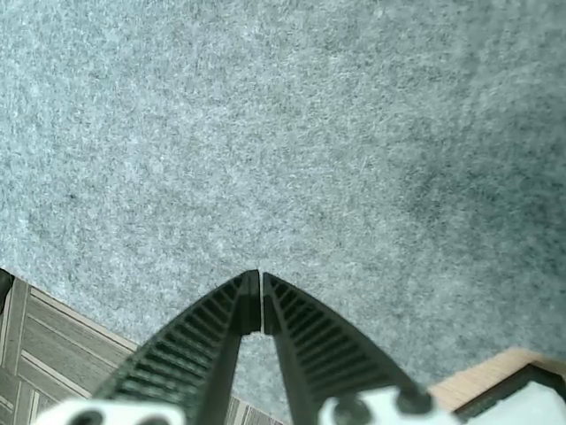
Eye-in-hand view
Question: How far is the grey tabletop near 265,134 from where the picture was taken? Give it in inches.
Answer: Around 8.4 in.

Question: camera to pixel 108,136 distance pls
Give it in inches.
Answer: Pixel 108,136 sits about 10.1 in away.

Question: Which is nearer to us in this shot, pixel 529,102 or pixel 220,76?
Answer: Pixel 529,102 sits closer.

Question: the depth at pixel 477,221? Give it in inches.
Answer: Somewhere near 6.9 in.

